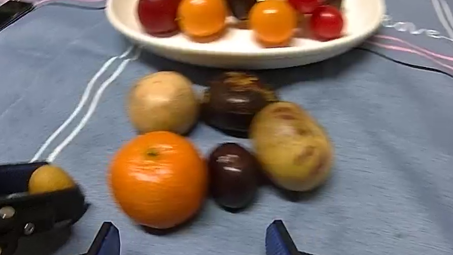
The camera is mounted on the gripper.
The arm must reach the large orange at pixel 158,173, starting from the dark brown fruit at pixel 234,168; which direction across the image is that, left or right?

Left

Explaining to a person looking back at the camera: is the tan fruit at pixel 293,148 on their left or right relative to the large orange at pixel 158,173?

Left

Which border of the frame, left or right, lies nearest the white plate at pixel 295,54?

Right

